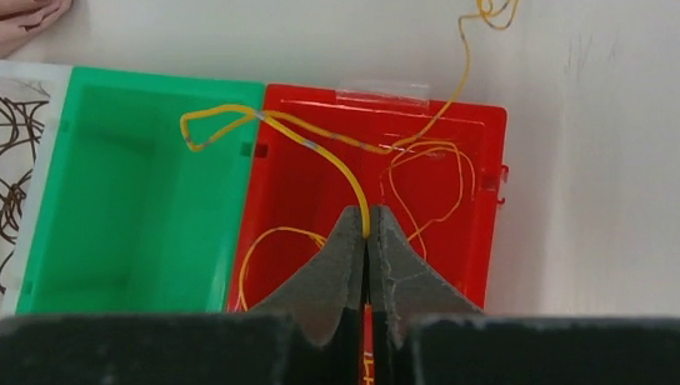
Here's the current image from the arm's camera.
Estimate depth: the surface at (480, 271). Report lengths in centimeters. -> 23.7 centimeters.
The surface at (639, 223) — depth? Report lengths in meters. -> 0.288 meters.
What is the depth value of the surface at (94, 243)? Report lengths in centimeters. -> 33.4 centimeters.
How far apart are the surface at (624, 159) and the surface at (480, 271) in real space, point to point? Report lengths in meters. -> 0.125 meters.
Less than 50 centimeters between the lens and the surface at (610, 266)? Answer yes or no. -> Yes.
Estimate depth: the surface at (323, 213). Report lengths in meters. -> 0.328 meters.
